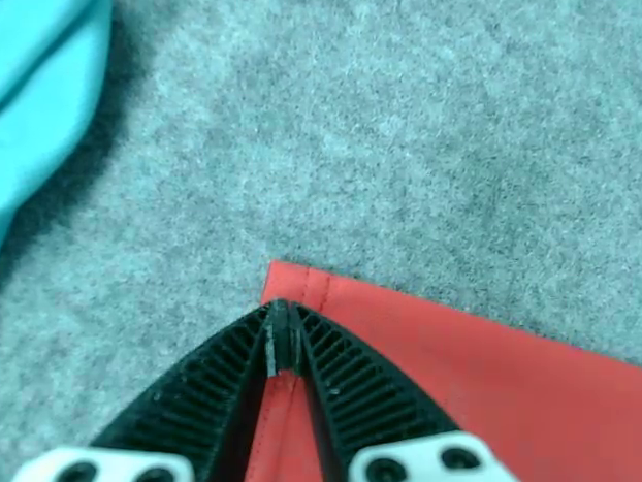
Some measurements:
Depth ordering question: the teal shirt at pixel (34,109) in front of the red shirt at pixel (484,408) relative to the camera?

Yes.

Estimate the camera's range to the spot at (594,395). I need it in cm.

15.4 cm.

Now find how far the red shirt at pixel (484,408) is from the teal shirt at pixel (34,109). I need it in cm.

15.3 cm.

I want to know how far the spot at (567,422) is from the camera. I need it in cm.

15.3 cm.

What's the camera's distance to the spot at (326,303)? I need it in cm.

14.1 cm.

